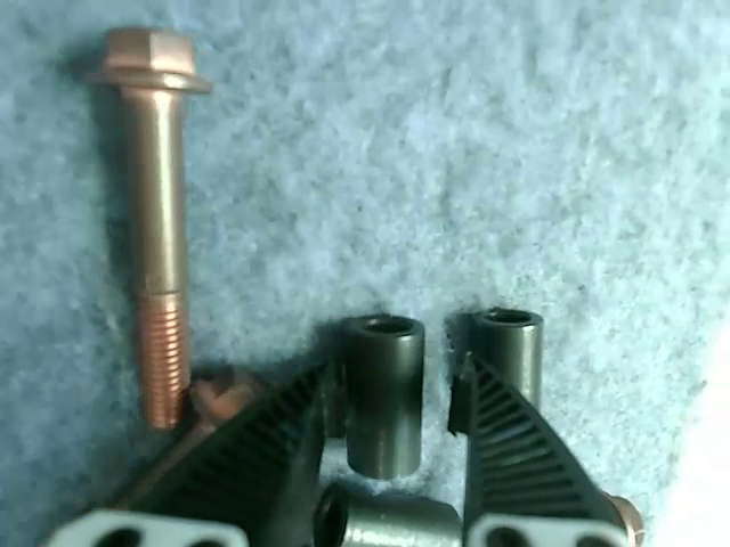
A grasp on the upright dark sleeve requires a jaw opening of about 0.017 metres.
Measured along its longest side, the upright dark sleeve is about 0.037 metres.
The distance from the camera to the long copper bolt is 0.095 metres.
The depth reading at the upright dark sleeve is 0.109 metres.
